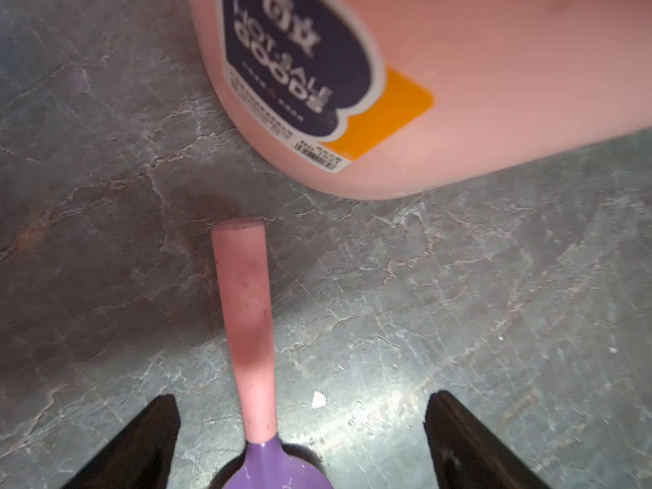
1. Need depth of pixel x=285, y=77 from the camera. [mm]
76 mm
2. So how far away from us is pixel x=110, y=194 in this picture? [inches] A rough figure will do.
6 in
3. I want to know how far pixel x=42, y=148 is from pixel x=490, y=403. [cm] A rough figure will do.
29 cm
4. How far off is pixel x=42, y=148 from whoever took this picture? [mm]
142 mm
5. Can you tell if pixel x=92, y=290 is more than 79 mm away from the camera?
yes
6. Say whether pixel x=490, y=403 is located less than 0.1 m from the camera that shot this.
no
